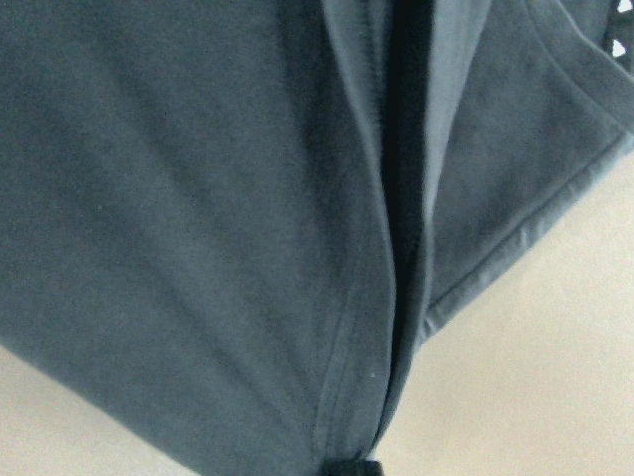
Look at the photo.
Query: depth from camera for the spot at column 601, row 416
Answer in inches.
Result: 8.6 inches
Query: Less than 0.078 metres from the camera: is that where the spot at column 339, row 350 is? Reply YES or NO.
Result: NO
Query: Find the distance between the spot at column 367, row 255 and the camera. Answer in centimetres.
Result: 17.4 centimetres
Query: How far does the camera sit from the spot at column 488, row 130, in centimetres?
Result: 19.1 centimetres
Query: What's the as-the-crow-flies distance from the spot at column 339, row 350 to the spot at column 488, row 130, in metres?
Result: 0.108 metres
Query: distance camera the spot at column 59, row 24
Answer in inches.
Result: 6.5 inches
